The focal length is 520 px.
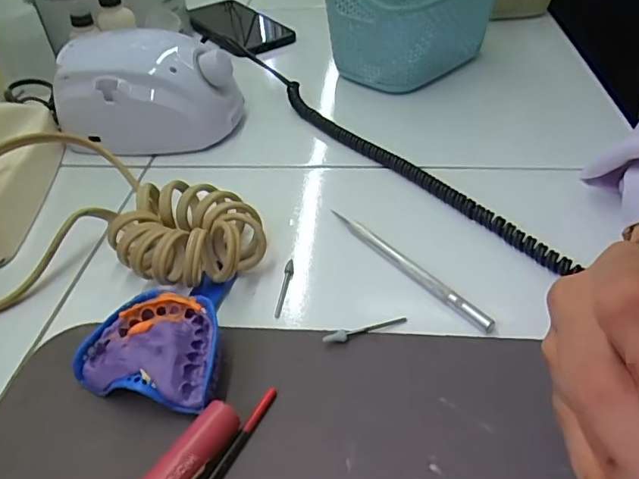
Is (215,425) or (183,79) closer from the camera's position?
(215,425)

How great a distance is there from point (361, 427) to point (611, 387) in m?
0.132

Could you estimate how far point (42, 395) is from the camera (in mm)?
264

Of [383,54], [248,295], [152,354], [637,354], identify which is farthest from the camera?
[383,54]

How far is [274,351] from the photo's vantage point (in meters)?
0.275

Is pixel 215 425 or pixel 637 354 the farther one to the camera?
pixel 215 425

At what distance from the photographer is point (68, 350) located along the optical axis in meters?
0.283

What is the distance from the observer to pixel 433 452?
0.749 ft

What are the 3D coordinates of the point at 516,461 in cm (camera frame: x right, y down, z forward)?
(8.4, 9.5, 22.2)

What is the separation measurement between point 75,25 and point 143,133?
0.176m

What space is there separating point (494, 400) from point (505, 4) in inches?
20.45

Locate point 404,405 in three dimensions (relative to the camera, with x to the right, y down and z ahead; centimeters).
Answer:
(4.0, 7.9, 24.7)

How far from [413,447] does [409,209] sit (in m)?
0.200

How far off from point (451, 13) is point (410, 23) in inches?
2.04

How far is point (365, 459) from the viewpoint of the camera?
0.228 metres

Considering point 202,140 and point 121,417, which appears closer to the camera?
point 121,417

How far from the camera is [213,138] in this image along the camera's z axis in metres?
0.435

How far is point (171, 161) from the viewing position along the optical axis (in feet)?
1.406

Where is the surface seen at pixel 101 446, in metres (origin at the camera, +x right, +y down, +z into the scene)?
(-0.101, 0.096, 0.238)

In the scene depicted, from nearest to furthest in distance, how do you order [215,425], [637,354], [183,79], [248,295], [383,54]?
[637,354]
[215,425]
[248,295]
[183,79]
[383,54]

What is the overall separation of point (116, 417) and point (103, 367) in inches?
0.98

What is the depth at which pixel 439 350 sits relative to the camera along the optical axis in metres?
0.270

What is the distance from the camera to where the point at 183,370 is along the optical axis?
0.250 m
